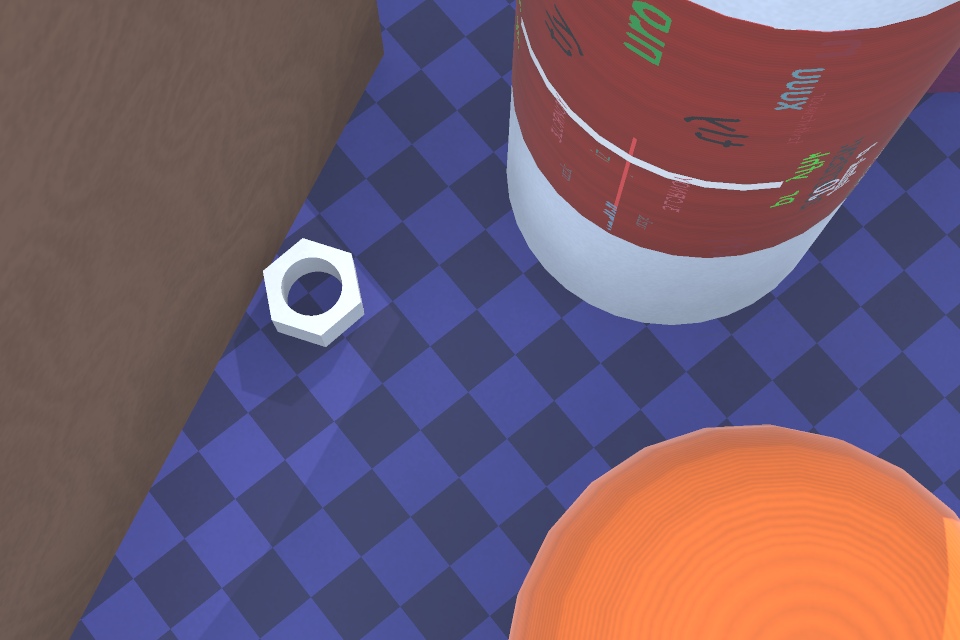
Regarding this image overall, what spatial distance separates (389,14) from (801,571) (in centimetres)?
14.4

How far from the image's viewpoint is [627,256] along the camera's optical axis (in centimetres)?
22.0

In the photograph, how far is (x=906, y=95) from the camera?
6.60 inches

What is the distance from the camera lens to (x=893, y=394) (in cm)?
24.8

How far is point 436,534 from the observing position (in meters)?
0.242

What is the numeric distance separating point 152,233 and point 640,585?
8.2cm

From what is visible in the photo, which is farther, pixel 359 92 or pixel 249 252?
pixel 359 92

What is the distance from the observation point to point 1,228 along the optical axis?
149mm

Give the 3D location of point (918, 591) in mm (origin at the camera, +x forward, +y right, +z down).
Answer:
(175, 56, 35)

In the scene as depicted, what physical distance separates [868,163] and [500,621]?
0.100 meters

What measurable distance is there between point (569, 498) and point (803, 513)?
0.070m

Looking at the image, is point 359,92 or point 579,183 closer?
point 579,183

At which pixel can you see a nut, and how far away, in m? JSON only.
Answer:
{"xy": [299, 266], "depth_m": 0.249}

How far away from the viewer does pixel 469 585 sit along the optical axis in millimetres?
239

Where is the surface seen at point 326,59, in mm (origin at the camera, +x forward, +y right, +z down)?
(233, -26, -44)

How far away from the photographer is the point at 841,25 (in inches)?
5.50

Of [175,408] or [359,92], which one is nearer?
[175,408]

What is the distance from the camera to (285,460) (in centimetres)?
24.5
